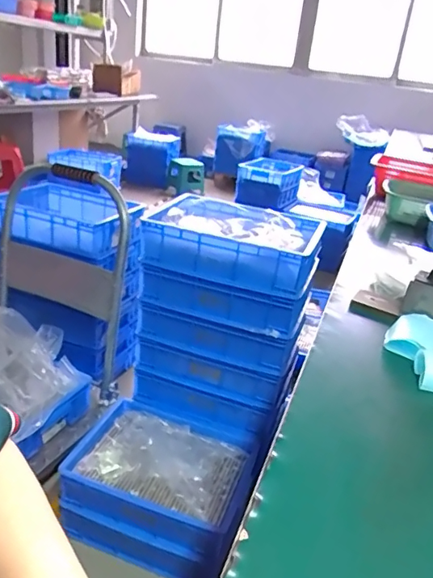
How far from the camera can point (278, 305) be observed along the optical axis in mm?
1103

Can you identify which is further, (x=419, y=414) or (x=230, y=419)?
(x=230, y=419)

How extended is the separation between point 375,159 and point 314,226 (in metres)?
0.429

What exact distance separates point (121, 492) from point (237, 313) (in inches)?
18.68

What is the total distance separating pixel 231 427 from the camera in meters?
1.281

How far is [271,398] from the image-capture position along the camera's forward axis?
1.213 m

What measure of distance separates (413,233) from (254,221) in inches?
15.31

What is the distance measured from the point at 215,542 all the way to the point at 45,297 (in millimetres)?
782

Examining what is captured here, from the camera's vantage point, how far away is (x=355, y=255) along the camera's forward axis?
3.974 feet

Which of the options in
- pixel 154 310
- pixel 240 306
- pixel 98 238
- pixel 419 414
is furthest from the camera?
pixel 98 238

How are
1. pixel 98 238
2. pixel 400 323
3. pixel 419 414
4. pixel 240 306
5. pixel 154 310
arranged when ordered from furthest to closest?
pixel 98 238 > pixel 154 310 > pixel 240 306 > pixel 400 323 > pixel 419 414

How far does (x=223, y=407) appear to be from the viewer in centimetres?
127.3

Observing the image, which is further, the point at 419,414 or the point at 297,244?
the point at 297,244

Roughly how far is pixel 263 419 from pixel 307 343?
70.8 cm

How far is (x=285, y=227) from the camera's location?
3.904 ft

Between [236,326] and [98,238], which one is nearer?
[236,326]

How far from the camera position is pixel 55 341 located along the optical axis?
1.240m

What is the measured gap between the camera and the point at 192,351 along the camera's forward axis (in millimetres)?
1250

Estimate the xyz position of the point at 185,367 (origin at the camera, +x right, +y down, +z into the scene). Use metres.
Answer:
(-0.081, 0.204, 1.275)

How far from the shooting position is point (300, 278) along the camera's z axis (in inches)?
42.72

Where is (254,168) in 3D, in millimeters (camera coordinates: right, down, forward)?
(219, -687, 2821)

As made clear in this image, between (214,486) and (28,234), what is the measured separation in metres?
0.868

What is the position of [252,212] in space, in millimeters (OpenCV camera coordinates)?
(95, -203, 1306)
